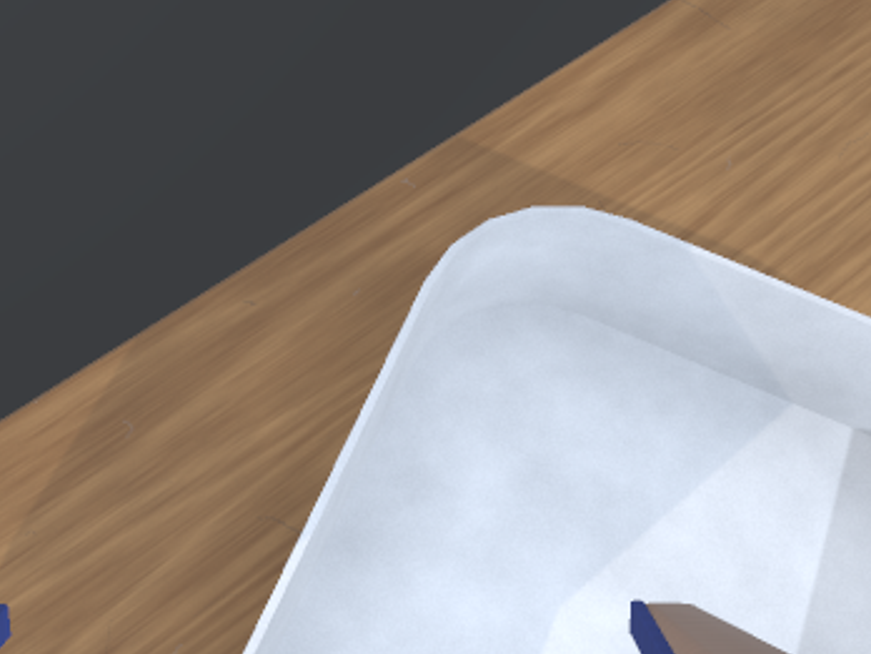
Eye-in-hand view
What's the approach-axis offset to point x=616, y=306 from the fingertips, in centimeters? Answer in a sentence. Looking down the gripper's axis, the fingertips are behind point x=616, y=306 by 22.3 centimeters.
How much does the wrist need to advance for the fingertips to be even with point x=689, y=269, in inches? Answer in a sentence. Point x=689, y=269 lies ahead of the gripper tips, along the gripper axis, by 7.7 inches.
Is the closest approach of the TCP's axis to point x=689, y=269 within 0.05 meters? no
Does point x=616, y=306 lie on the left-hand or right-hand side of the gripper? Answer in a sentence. To grasp point x=616, y=306, the jaws have to slide right.
